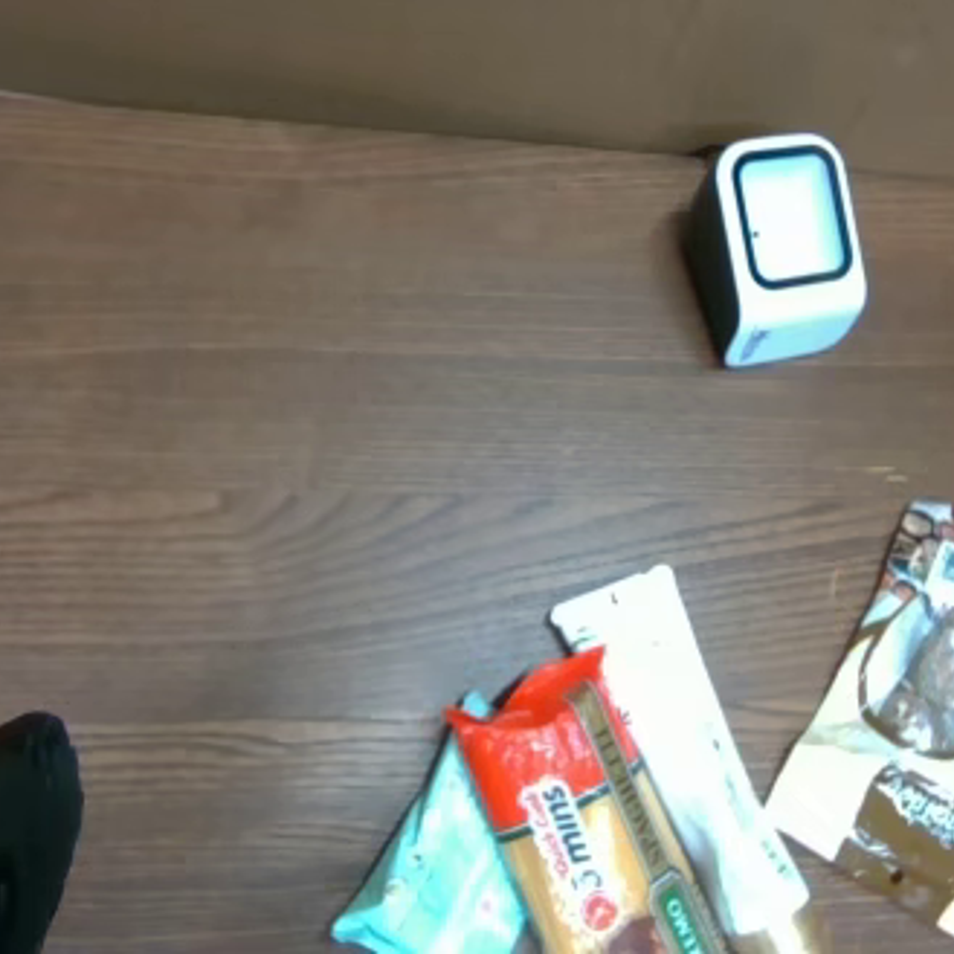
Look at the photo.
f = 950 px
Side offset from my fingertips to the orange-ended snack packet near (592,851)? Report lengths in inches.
right by 0.6 in

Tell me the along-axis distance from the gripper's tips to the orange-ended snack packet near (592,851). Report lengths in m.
about 0.247 m

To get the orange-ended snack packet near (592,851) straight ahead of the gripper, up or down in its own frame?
down

